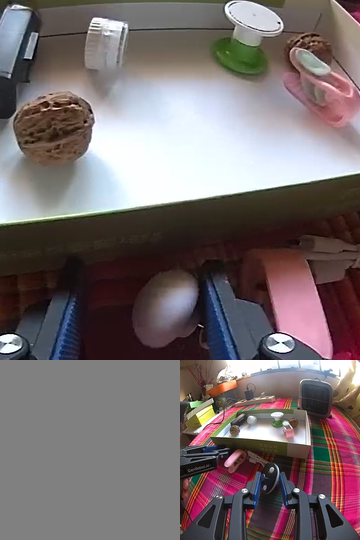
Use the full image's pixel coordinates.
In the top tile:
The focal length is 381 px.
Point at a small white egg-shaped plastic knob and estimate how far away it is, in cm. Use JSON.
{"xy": [167, 315], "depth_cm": 10.4}
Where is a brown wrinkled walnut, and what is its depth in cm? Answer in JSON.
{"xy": [53, 127], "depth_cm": 13.7}
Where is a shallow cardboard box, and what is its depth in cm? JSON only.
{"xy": [142, 236], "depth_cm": 12.0}
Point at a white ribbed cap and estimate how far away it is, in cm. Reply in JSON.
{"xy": [107, 44], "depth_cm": 17.7}
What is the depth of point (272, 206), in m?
0.125
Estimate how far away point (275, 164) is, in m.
0.169
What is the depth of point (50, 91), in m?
0.181
